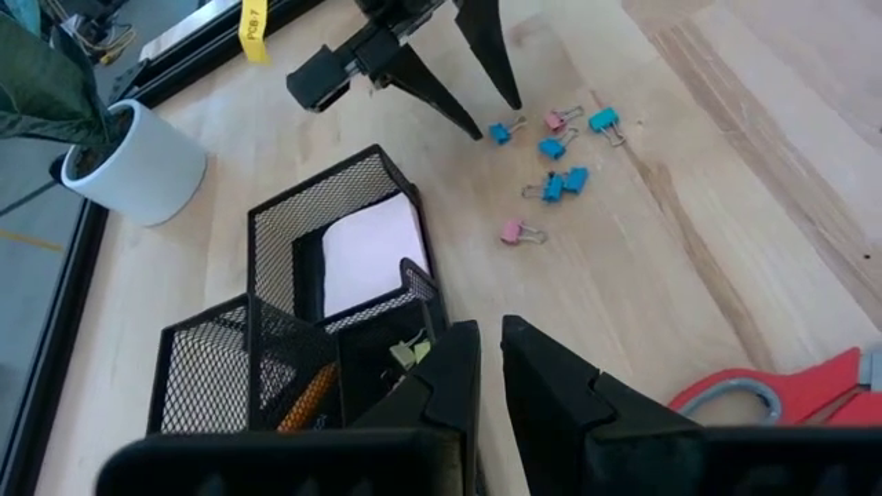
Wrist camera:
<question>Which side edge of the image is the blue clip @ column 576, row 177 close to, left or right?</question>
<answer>right</answer>
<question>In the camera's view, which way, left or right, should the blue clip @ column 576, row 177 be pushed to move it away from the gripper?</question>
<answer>right</answer>
